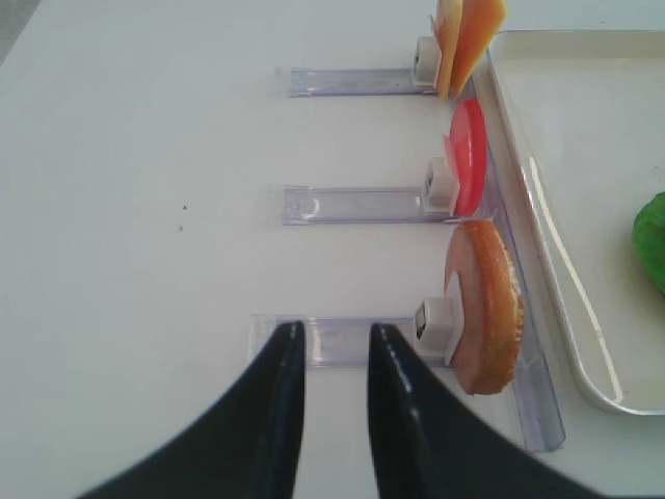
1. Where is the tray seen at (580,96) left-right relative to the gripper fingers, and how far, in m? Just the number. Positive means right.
+0.227
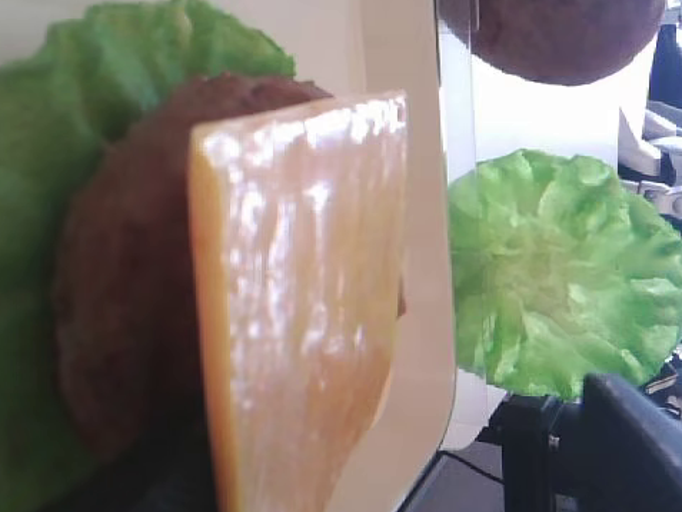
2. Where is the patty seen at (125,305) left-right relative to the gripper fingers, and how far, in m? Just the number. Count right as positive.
-0.046
